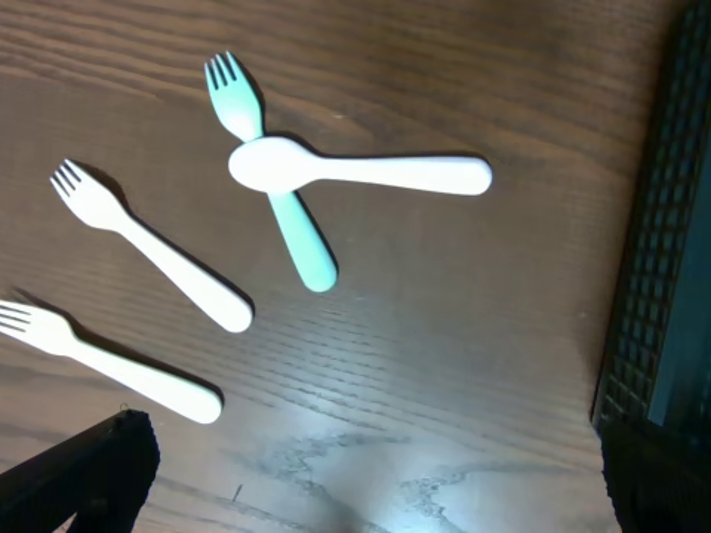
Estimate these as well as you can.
The distance from the camera to the surface at <339, 213> comes out to 301 mm.
The teal fork at <285, 206> has a depth from the camera of 300 mm.
Judging by eye, the surface at <122, 359> is 320 mm from the camera.
From where the picture was taken, the surface at <381, 175> is about 295 mm away.
The direct distance between the surface at <381, 175> and the teal fork at <285, 206> works out to 62 mm.
Judging by eye, the surface at <501, 271> is 295 mm from the camera.
The surface at <326, 416> is at a depth of 312 mm.
The range from the camera to the surface at <452, 493> is 308 mm.
